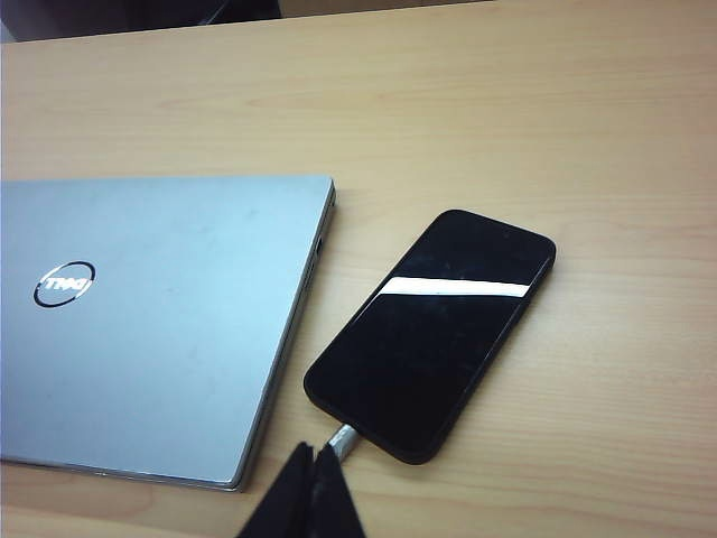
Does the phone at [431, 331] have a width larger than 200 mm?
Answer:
No
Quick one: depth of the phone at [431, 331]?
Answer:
281 mm
